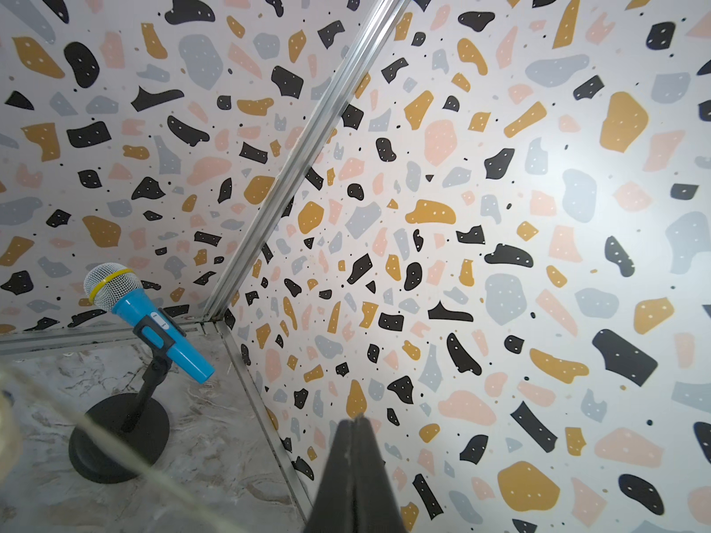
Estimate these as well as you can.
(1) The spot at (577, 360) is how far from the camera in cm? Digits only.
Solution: 34.9
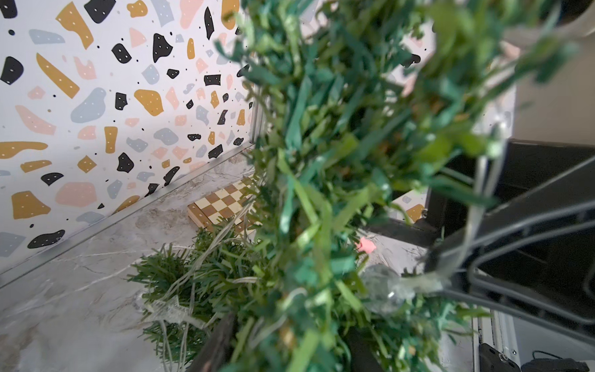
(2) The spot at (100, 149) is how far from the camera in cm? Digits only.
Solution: 38.7
